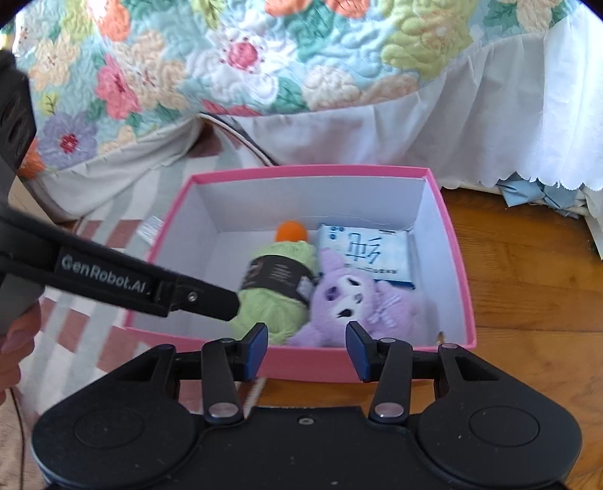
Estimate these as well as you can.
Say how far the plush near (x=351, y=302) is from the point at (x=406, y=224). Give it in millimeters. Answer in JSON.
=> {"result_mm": 168}
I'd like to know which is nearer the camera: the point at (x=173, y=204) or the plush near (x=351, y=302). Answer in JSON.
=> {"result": "plush near (x=351, y=302)"}
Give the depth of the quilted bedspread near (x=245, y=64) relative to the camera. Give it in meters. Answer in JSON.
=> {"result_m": 0.274}
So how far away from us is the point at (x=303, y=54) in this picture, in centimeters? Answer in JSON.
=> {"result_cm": 24.3}
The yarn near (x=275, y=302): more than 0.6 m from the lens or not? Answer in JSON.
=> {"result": false}
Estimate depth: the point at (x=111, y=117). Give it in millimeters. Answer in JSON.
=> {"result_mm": 407}
